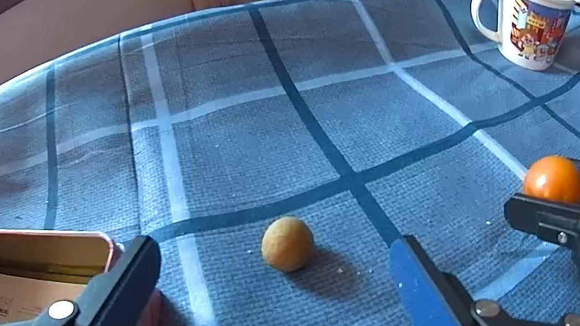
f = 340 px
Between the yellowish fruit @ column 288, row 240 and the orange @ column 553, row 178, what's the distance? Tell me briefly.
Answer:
Looks like 13.1 centimetres.
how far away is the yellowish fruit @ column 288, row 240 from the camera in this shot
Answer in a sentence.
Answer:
I'd say 15.4 centimetres.
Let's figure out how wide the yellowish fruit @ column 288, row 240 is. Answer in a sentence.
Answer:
It's about 2.6 centimetres across.
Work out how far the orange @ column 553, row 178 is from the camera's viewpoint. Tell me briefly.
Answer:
Somewhere near 11.7 centimetres.
